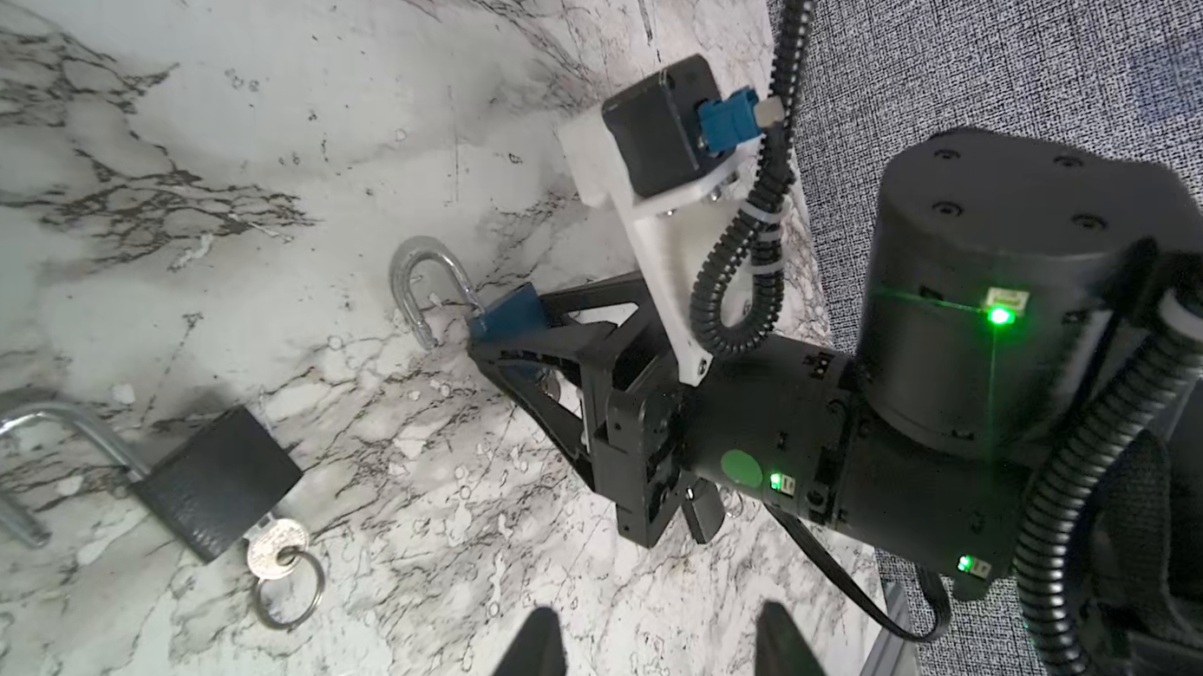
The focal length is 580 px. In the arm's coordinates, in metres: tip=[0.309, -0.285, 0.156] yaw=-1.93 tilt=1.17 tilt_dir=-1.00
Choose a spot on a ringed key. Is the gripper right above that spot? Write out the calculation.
Ringed key: pixel (277, 553)
Where the gripper would land: (245, 600)
Gap right in the image ≈ 0.004 m
Gap up in the image ≈ 0.012 m
Image right, in the arm's axes = (cos(yaw), sin(yaw)) = (cos(-1.93), sin(-1.93)) = (-0.352, -0.936)
Image up, in the arm's axes = (-sin(yaw), cos(yaw)) = (0.936, -0.352)
Move = gap right × image right + gap up × image up = 0.004 × (-0.352, -0.936) + 0.012 × (0.936, -0.352) = (0.010, -0.008) m
Goal = tip + move = (0.309, -0.285) + (0.010, -0.008) = (0.319, -0.293) m
Distance to move = √(0.010² + (-0.008)²) = 0.013 m
Lined up (within 0.02 m)? 0.013 < 0.02, so yes
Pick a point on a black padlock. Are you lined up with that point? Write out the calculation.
Black padlock: pixel (220, 484)
Where the gripper would land: (245, 600)
Gap right in the image ≈ -0.018 m
Gap up in the image ≈ 0.030 m
Image right, in the arm's axes = (cos(yaw), sin(yaw)) = (cos(-1.93), sin(-1.93)) = (-0.352, -0.936)
Image up, in the arm's axes = (-sin(yaw), cos(yaw)) = (0.936, -0.352)
Move = gap right × image right + gap up × image up = -0.018 × (-0.352, -0.936) + 0.030 × (0.936, -0.352) = (0.034, 0.006) m
Goal = tip + move = (0.309, -0.285) + (0.034, 0.006) = (0.343, -0.279) m
Distance to move = √(0.034² + 0.006²) = 0.035 m
Lined up (within 0.02 m)? 0.035 ≥ 0.02, so no
